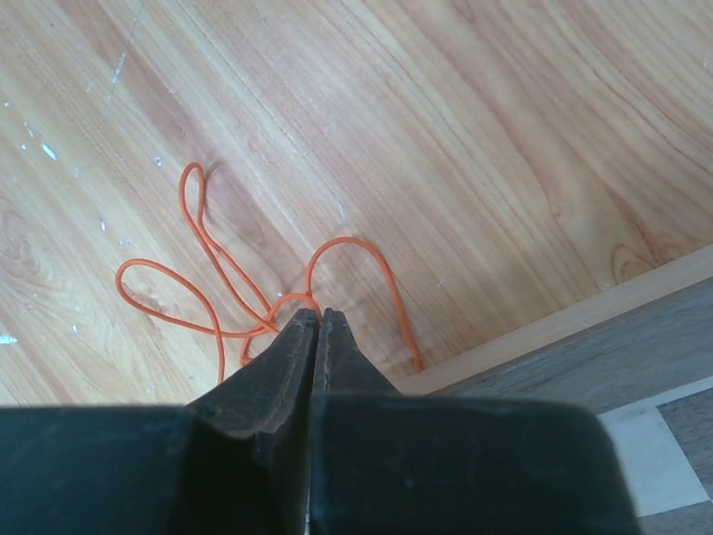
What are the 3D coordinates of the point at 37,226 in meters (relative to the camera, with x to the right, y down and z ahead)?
(-0.141, -0.018, 0.203)

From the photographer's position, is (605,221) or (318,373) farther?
(605,221)

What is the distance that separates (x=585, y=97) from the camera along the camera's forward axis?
0.453ft

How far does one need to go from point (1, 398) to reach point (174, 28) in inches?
8.17

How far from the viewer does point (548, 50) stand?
13.8 cm

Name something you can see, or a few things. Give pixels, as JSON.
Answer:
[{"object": "orange cable", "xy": [351, 240]}]

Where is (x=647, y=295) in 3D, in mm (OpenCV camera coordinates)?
(78, 8, 132)

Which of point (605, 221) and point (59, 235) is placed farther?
point (59, 235)

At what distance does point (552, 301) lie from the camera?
15.5 cm

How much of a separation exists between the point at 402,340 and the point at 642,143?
0.10 metres

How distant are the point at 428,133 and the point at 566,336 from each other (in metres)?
0.07

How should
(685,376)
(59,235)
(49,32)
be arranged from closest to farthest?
(685,376)
(49,32)
(59,235)

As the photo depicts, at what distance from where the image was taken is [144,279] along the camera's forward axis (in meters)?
0.19

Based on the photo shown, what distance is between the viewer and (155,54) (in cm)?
16.8

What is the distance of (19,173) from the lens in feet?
0.65

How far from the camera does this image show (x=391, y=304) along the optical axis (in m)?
0.17

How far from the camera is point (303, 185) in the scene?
0.17 metres

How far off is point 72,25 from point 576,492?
21.6 centimetres
